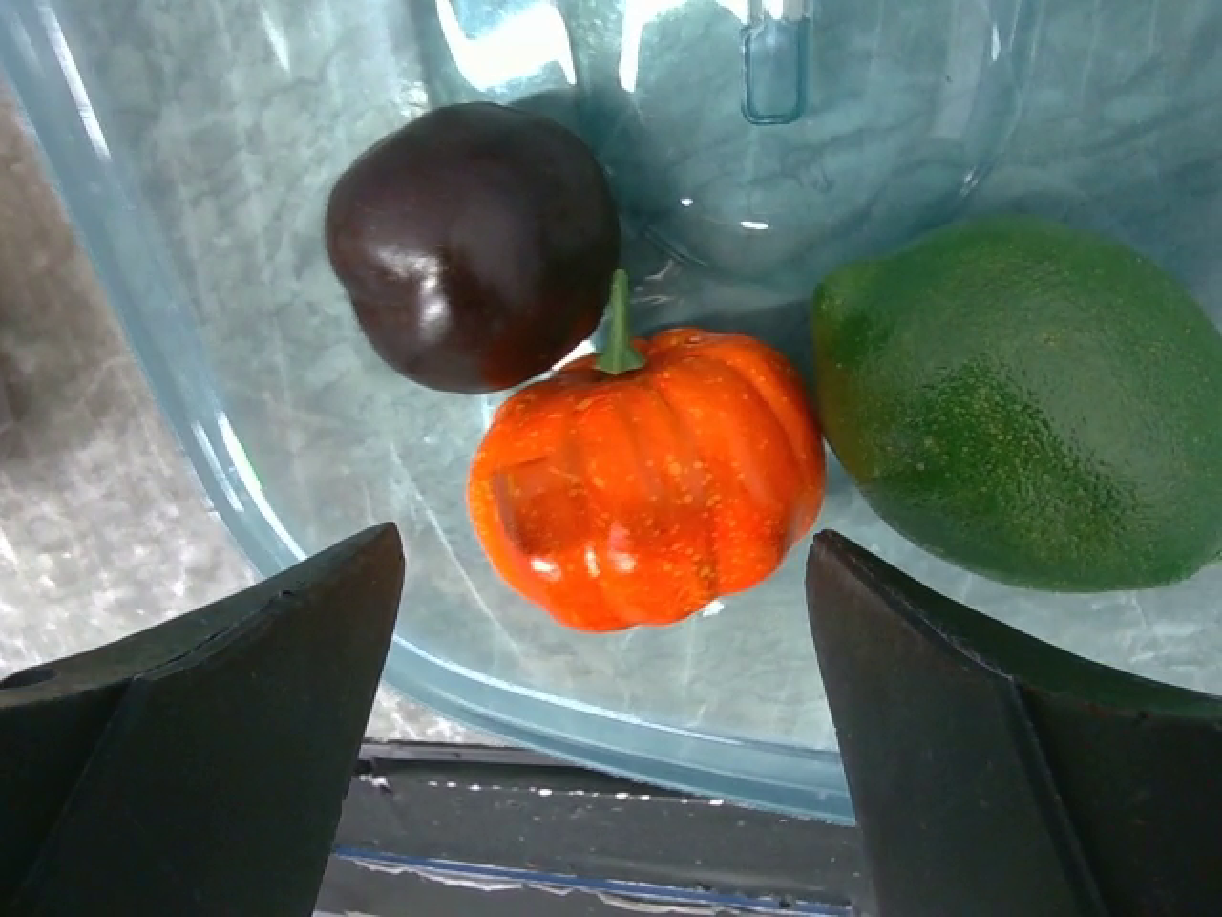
The dark glossy round toy fruit seen at <472, 224> less wide than 13 cm?
Yes.

Give your best guess for how wide the orange pumpkin is. Reply in plain English.
The real-world width of the orange pumpkin is close to 7.2 cm.

distance the dark glossy round toy fruit seen at <472, 224> and the orange pumpkin seen at <646, 478>
Reply in plain English.
Between the dark glossy round toy fruit seen at <472, 224> and the orange pumpkin seen at <646, 478>, the distance is 6.0 cm.

How far does the orange pumpkin lie from the point of view of this shot? Reply in plain English.
The z-distance from the camera to the orange pumpkin is 14.3 cm.

